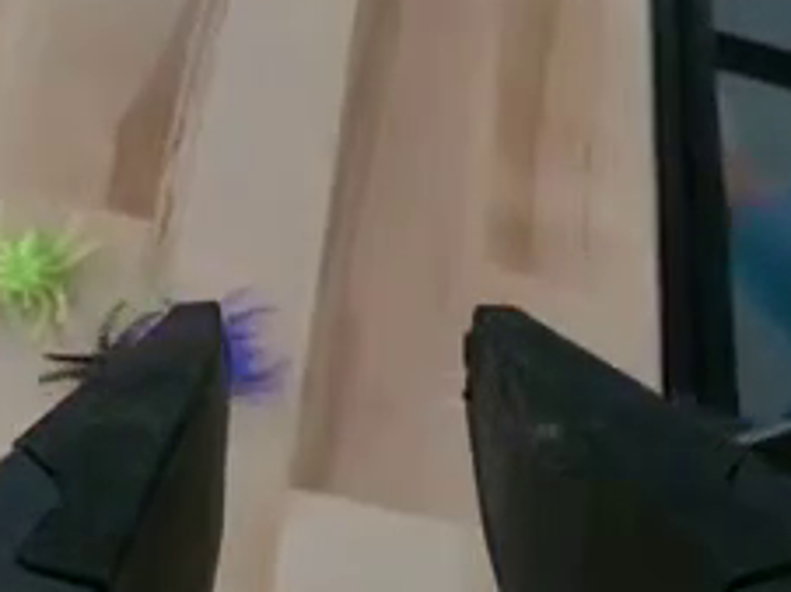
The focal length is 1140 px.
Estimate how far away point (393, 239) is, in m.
0.298
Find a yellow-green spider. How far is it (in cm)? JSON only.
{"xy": [26, 260], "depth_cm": 26.8}
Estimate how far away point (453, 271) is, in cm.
29.8
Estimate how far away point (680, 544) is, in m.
0.064
